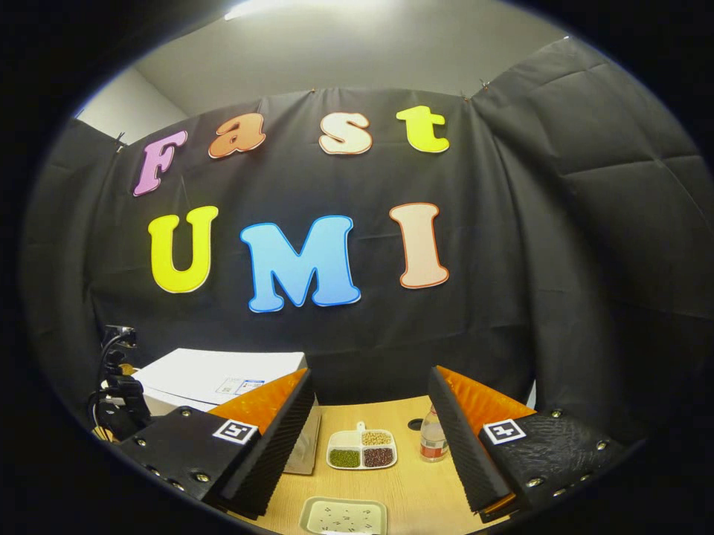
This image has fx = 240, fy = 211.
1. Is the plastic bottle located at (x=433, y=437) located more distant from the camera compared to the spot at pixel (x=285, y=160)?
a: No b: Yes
a
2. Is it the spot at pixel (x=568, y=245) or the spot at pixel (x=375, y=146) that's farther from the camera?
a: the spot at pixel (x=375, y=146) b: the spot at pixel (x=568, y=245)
a
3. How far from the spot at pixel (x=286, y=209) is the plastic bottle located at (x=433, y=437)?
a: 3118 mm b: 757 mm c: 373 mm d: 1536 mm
b
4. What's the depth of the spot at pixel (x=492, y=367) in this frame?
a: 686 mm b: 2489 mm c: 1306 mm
a
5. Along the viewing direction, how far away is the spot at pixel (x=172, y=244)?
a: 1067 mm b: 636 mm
b
